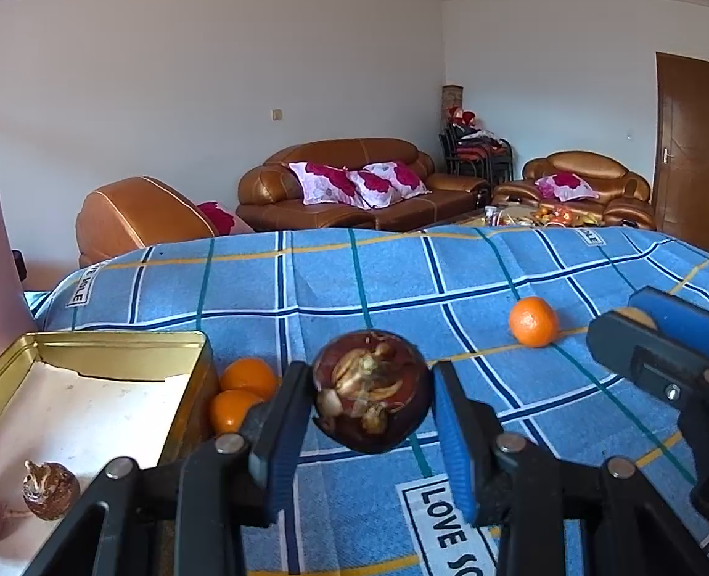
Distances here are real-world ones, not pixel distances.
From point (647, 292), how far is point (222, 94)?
9.190ft

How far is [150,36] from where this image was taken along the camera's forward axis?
1778 millimetres

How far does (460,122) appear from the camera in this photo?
12.366ft

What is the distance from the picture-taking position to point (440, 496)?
6.99 inches

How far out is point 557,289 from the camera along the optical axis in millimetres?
363

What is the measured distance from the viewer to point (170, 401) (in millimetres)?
244

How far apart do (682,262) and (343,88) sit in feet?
10.733

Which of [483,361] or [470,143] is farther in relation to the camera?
[470,143]

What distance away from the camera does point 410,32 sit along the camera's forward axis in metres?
3.443

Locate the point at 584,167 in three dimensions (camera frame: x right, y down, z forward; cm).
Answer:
(224.1, -117.0, 305.8)

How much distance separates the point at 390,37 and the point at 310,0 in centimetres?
108.1

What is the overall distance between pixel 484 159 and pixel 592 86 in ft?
5.126

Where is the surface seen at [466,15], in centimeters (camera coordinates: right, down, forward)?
(134.5, -334.1, 359.8)

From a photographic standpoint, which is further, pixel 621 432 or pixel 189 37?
pixel 189 37

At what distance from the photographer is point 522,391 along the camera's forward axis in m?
0.251

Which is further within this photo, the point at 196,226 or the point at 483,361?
the point at 196,226

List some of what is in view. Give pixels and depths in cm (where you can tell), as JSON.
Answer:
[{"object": "wooden door", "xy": [693, 145]}, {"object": "small brown shrivelled fruit", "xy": [50, 490]}, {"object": "dark mangosteen", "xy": [372, 393], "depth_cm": 10.3}]

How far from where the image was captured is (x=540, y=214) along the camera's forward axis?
186.2cm
